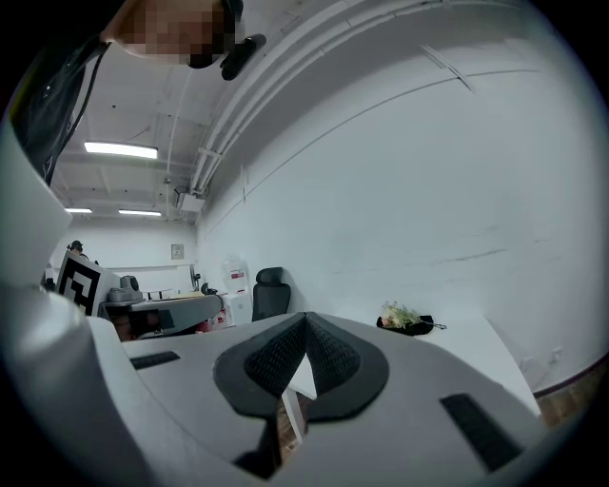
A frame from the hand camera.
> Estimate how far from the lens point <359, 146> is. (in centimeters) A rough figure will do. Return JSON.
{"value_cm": 88}
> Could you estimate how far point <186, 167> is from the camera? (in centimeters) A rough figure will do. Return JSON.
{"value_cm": 258}
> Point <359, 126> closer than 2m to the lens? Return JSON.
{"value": true}
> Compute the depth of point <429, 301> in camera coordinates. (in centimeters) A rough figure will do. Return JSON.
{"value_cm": 59}
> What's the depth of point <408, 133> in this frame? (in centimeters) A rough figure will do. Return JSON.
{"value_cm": 65}
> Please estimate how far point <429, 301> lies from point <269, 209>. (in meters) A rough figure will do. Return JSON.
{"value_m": 1.59}
